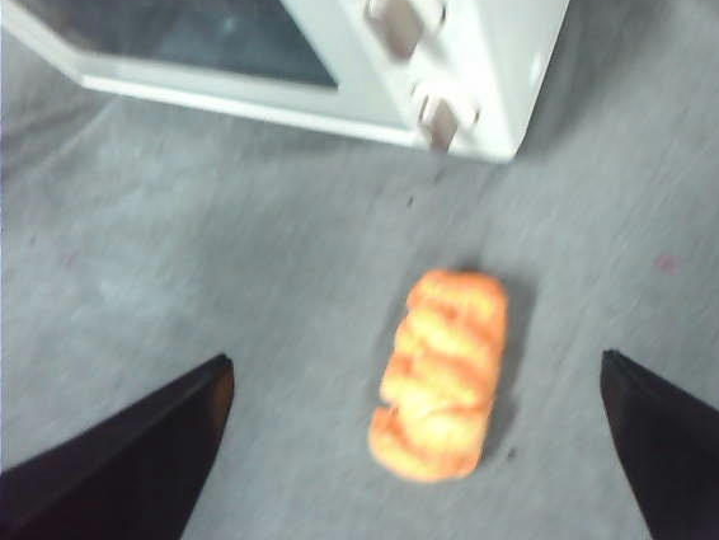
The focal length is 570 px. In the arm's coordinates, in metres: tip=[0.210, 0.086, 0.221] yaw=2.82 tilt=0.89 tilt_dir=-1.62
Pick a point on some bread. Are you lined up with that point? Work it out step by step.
Bread: at (441, 375)
Spot straight below the gripper: (540, 465)
Offset right in the image: about -0.041 m
Offset up in the image: about 0.039 m
Image right, in the arm's axes = (cos(yaw), sin(yaw)) = (cos(2.82), sin(2.82)) = (-0.949, 0.316)
Image up, in the arm's axes = (-sin(yaw), cos(yaw)) = (-0.316, -0.949)
Move = offset right * image right + offset up * image up = -0.041 * (-0.949, 0.316) + 0.039 * (-0.316, -0.949) = (0.027, -0.050) m
Goal = tip + move = (0.210, 0.086) + (0.027, -0.050) = (0.237, 0.036) m
Distance to move = sqrt(0.027^2 + (-0.050)^2) = 0.057 m
Lined up (within 0.02 m)? 0.057 >= 0.02, so no
